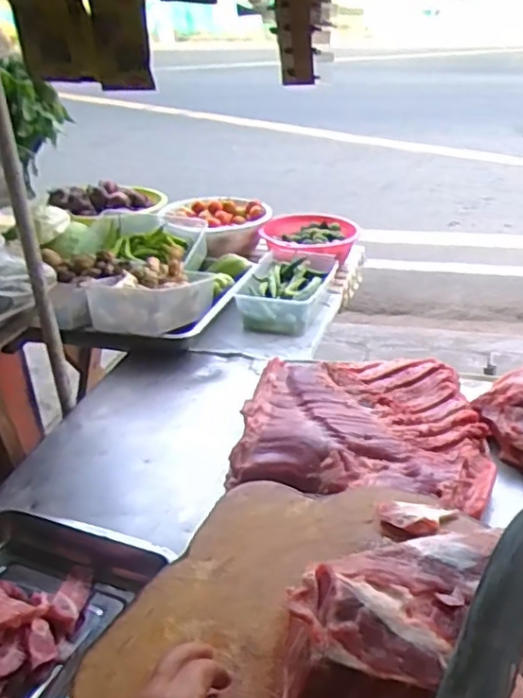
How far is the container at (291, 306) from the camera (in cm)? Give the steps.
Opposite edges: (235, 293), (326, 293)
Physical size: about 18.5 cm
Apparent size = 326 - 235 = 91 px
Focal length: about 630 px
Distance = focal length * physical size / apparent size = 630 * 18.5 / 91 = 128.1 cm
